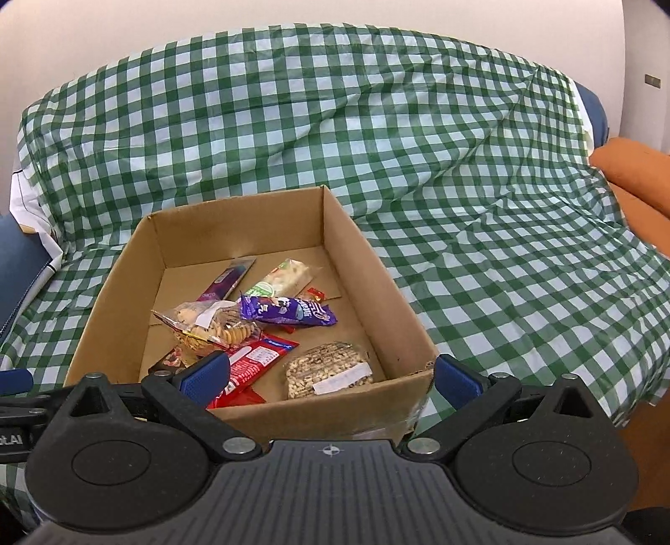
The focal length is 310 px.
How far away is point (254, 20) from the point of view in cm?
53.7

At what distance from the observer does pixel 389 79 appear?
61.8 centimetres

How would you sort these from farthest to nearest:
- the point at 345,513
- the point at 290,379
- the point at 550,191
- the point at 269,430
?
the point at 550,191, the point at 290,379, the point at 269,430, the point at 345,513

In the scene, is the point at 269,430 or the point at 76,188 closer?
the point at 269,430

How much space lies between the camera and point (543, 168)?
0.775 meters

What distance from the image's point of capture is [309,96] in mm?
603

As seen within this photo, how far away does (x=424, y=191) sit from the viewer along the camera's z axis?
68.1 centimetres

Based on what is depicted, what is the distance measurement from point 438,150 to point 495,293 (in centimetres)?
36.6

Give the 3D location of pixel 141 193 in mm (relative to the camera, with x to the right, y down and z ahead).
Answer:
(-417, -194, 578)

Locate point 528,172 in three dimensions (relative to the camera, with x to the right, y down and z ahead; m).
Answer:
(0.586, -0.322, 0.760)

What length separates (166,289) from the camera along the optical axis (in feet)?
1.410

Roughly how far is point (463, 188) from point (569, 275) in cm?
33.9

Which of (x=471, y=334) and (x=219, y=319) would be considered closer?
(x=219, y=319)

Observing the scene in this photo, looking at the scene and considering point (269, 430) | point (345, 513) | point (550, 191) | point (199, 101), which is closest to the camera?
point (345, 513)

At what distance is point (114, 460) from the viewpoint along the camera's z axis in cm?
4.3

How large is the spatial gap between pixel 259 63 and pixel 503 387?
2.383ft

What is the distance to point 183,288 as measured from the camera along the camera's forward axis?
43.4 cm

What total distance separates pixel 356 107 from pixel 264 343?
1.853ft

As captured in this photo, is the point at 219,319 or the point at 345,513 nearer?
the point at 345,513

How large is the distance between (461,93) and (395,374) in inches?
29.47

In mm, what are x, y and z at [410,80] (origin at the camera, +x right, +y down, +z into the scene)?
(191, -485, 630)

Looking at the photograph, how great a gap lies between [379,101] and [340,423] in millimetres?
680

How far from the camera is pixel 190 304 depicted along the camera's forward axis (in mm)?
298
